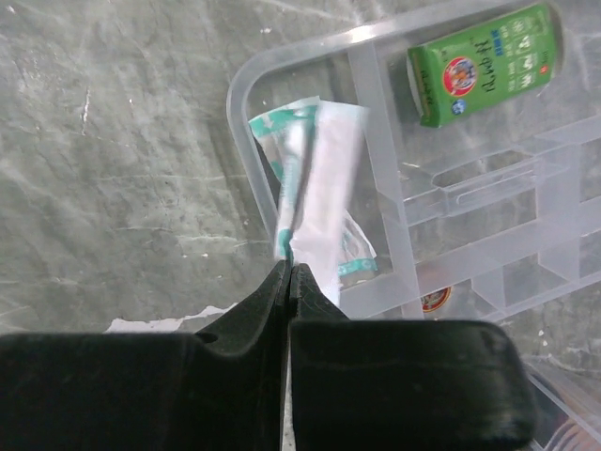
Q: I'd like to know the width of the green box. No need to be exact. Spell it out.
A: three centimetres
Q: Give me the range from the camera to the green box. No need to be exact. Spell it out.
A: fifteen centimetres
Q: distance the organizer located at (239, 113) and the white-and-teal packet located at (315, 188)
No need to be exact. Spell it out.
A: five centimetres
